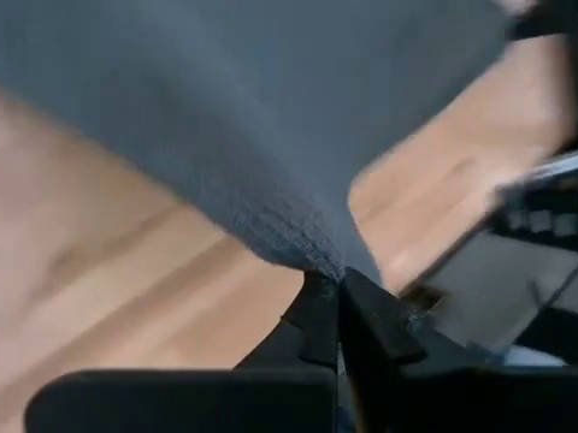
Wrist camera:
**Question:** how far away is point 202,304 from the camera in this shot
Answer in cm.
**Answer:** Approximately 34.1 cm.

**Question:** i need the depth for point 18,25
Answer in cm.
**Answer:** Approximately 22.8 cm.

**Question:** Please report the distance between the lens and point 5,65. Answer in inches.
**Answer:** Approximately 9.3 in.

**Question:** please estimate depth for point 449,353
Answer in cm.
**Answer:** Approximately 6.0 cm.

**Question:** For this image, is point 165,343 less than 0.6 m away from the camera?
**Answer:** Yes.

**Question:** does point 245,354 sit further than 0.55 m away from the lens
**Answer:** No.

